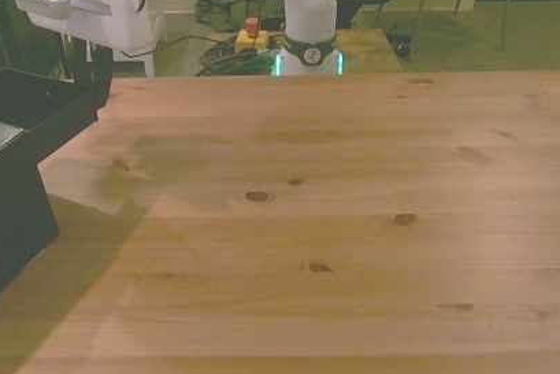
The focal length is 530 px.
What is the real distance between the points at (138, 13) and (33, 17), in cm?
18.3
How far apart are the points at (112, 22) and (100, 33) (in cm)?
2.9
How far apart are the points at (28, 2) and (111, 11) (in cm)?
16.0
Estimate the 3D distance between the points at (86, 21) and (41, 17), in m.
0.091
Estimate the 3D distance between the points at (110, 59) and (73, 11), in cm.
7.3
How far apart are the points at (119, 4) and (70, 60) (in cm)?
14.5
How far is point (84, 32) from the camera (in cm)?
65.3
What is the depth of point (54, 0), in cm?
66.8
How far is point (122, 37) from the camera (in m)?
0.614
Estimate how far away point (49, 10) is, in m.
0.680
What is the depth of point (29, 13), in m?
0.707
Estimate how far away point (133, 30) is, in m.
0.610
